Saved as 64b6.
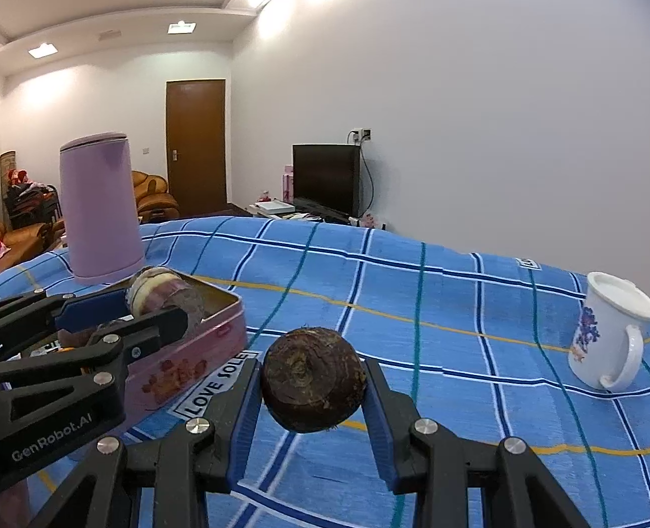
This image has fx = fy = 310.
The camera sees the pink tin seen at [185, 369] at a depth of 0.21 metres.
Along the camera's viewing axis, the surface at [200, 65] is 3.50 metres out.
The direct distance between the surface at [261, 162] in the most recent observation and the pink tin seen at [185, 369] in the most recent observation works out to 3.30 metres.
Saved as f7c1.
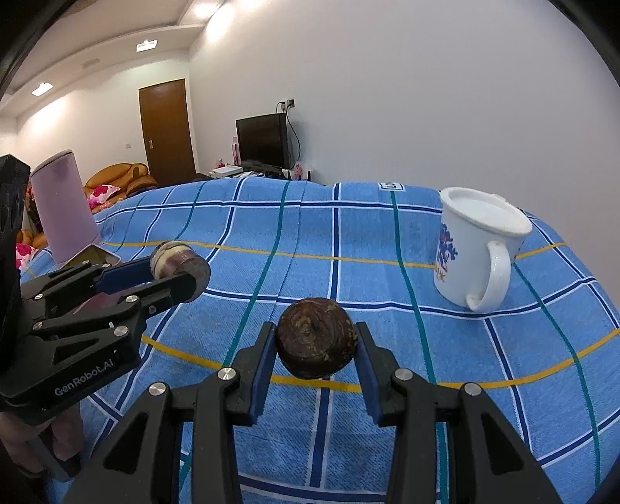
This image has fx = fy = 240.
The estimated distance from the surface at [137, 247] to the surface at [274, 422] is 0.36 metres.
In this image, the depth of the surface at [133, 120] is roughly 2.54 metres.
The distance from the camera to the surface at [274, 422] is 0.12 metres.
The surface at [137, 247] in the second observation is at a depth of 0.32 metres.
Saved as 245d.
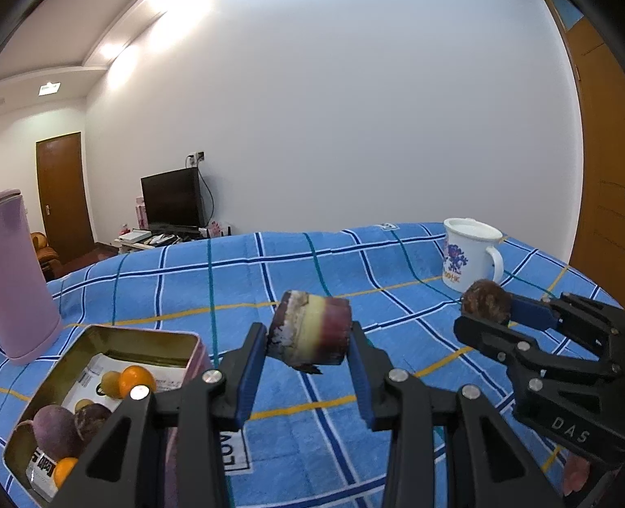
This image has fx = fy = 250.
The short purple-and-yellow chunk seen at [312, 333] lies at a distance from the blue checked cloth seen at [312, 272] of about 0.25 metres.
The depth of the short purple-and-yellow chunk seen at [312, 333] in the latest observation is 0.11 metres.
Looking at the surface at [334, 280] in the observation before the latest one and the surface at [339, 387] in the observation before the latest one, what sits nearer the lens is the surface at [339, 387] in the observation before the latest one.
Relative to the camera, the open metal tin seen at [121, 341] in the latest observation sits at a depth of 0.19 metres.
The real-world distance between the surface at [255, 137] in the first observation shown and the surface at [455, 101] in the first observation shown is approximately 2.57 metres.
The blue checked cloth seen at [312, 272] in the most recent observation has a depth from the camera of 0.36 metres.
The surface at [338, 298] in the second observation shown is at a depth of 0.22 metres.
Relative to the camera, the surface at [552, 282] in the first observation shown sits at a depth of 0.32 metres.
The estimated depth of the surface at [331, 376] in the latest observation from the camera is 0.20 metres.
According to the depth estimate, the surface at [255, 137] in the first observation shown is 3.26 metres from the camera.
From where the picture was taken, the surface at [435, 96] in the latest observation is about 0.95 metres away.
